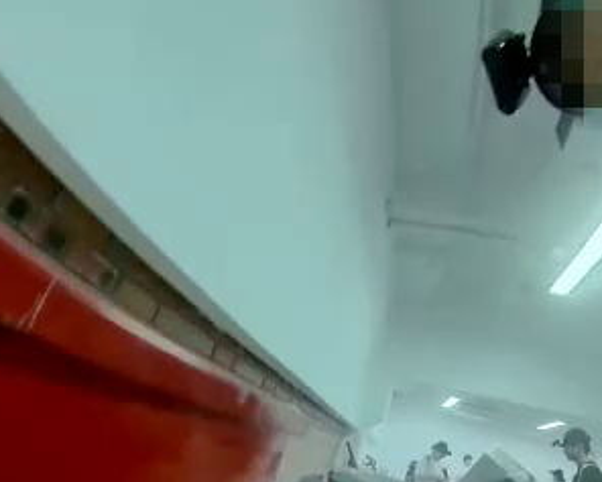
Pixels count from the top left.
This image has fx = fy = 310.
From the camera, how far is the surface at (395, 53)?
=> 165cm.
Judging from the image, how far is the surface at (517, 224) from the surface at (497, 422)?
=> 297cm.
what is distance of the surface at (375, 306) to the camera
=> 230cm.
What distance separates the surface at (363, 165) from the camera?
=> 144cm.
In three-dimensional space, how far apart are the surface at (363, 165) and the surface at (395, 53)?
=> 78cm.
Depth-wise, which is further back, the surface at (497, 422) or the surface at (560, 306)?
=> The surface at (497, 422).
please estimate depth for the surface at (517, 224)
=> 213cm.
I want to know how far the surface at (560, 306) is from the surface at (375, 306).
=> 194cm.
